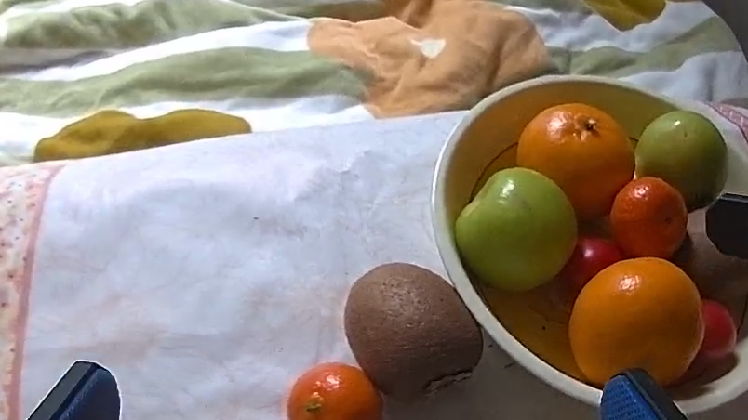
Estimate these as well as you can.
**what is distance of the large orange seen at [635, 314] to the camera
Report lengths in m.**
Roughly 0.199 m.

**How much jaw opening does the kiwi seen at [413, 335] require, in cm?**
I'd put it at 4.7 cm.

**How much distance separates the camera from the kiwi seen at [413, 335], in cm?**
It's about 21.2 cm away.

